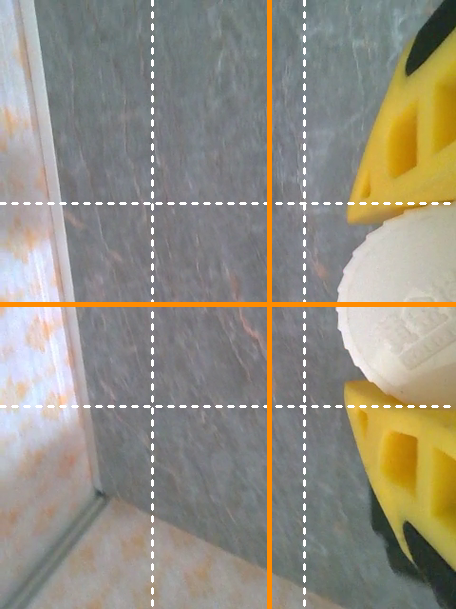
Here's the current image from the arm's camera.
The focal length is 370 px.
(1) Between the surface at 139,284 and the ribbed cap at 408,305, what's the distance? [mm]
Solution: about 439mm
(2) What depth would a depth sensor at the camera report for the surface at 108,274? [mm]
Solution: about 500mm
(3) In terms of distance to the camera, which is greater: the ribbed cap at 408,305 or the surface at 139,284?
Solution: the surface at 139,284
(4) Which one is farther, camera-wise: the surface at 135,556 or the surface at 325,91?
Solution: the surface at 135,556
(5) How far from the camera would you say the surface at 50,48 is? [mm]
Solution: about 405mm
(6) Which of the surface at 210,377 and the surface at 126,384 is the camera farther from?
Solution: the surface at 126,384
